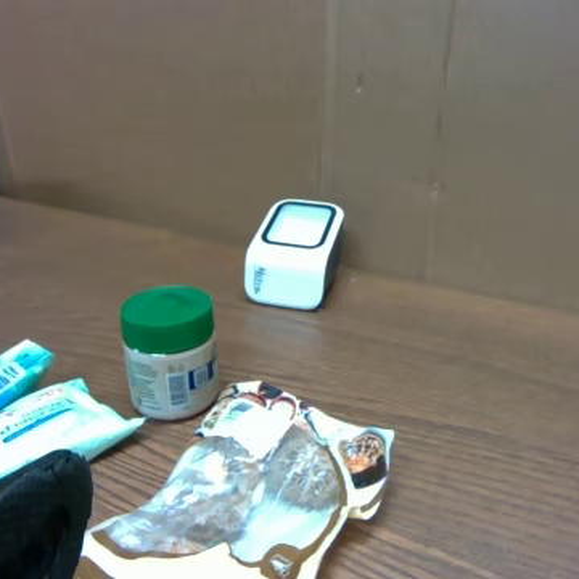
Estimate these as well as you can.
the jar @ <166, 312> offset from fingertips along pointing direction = 0.258 metres
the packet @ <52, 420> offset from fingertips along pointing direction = 0.203 metres
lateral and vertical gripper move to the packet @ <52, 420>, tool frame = left 0.194 metres; down 0.152 metres
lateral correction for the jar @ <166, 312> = left
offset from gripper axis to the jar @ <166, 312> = left 0.127 metres; down 0.100 metres
